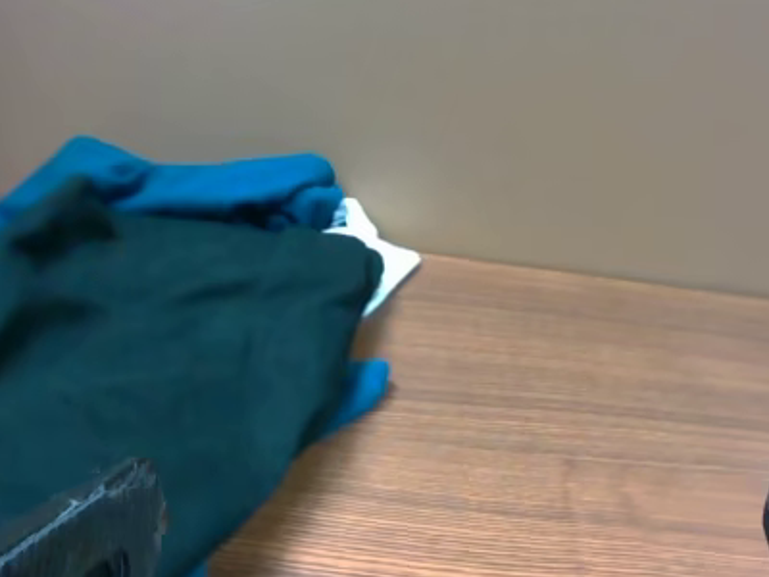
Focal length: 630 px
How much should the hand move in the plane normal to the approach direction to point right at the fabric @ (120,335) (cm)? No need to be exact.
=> It's 21 cm left and 12 cm down.
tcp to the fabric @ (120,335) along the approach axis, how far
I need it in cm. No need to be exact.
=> 24 cm from the fingertips.
